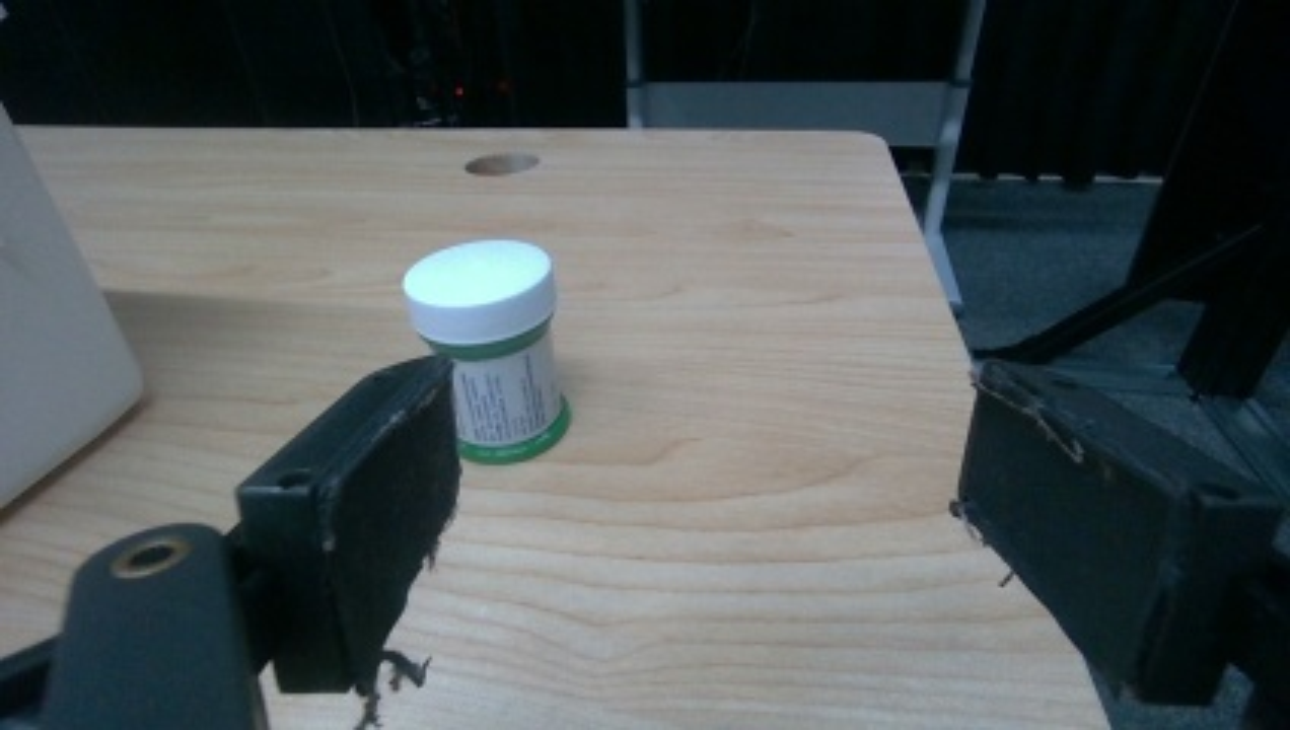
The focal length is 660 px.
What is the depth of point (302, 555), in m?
0.063
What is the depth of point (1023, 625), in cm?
14.3
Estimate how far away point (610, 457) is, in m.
0.193
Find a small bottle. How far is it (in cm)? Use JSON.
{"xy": [482, 284], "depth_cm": 17.2}
